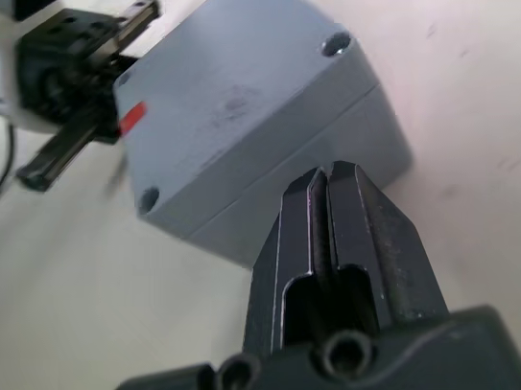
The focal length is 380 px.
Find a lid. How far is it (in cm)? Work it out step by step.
Position in the image: (227, 74)
Opposite edges: (132, 176), (323, 15)
Size in the image = √((323 - 132)² + (176 - 15)²) = 250 px
True size ≈ 6.6 cm
Depth = focal length × true size / size in the image = 380 × 6.6 / 250 = 10.0 cm
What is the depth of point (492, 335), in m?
0.046
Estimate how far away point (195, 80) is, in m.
0.111
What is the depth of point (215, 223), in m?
0.099
